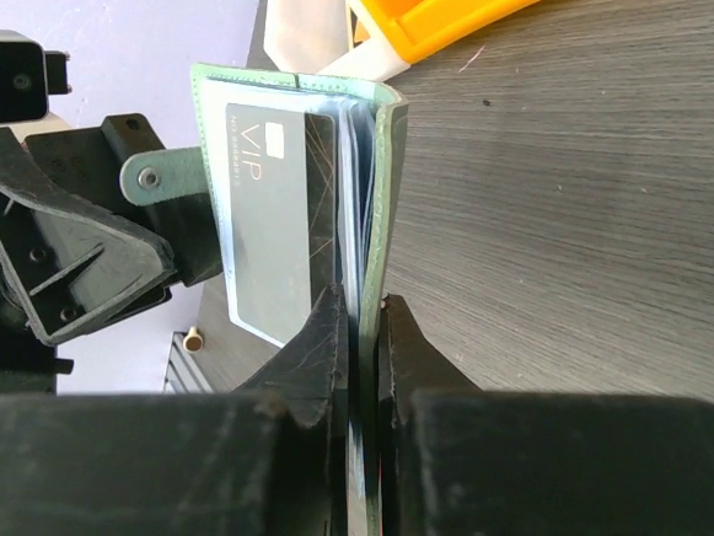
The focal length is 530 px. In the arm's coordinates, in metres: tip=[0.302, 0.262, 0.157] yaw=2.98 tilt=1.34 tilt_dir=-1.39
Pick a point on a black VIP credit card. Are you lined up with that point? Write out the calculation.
Black VIP credit card: at (279, 277)
Going straight down, the gripper lands at: (640, 335)
Error right in the image ≈ -0.025 m
Error up in the image ≈ 0.010 m
Image right, in the arm's axes = (cos(yaw), sin(yaw)) = (cos(2.98), sin(2.98)) = (-0.987, 0.161)
Image up, in the arm's axes = (-sin(yaw), cos(yaw)) = (-0.161, -0.987)
Move = error right × image right + error up × image up = -0.025 × (-0.987, 0.161) + 0.010 × (-0.161, -0.987) = (0.023, -0.014) m
New position = tip + move = (0.302, 0.262) + (0.023, -0.014) = (0.325, 0.248) m
Length of the move = √(0.023² + (-0.014)²) = 0.027 m
Lined up (within 0.02 m)? 0.027 ≥ 0.02, so no
